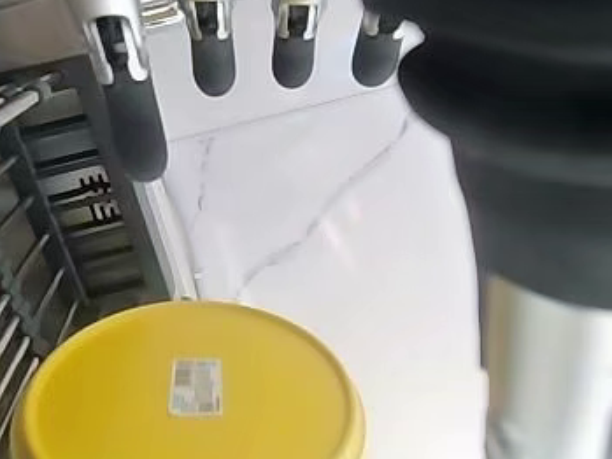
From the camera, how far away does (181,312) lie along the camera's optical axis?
36.2 cm

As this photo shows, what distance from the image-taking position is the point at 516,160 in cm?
6.4

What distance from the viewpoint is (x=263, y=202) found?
63.8 cm

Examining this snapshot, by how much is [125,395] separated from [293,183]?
37.0 centimetres

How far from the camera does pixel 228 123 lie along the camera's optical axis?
0.595 m

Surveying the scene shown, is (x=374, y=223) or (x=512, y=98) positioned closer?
(x=512, y=98)

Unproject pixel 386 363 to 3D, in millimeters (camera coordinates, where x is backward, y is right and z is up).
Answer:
(-757, 107, -178)

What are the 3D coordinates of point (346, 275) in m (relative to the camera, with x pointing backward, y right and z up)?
(-0.694, 0.050, -0.057)

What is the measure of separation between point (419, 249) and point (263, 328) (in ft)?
1.255

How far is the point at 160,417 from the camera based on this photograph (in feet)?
0.963

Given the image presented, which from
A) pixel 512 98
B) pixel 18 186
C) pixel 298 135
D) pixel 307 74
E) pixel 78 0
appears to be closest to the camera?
pixel 512 98

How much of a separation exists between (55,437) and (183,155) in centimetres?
36.6

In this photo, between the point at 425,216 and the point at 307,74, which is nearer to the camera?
the point at 307,74

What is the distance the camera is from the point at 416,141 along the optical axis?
637 mm

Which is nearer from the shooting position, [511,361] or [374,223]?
[511,361]

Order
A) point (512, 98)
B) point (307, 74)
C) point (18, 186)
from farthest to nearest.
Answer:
point (18, 186)
point (307, 74)
point (512, 98)

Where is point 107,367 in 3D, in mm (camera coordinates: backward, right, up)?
(-320, -113, -78)

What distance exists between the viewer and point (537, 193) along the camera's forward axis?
6.5cm

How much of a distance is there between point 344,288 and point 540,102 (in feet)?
2.122

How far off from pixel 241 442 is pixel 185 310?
4.22 inches

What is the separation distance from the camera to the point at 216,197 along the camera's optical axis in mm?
627

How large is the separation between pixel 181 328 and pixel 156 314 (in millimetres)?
21

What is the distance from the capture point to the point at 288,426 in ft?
0.957
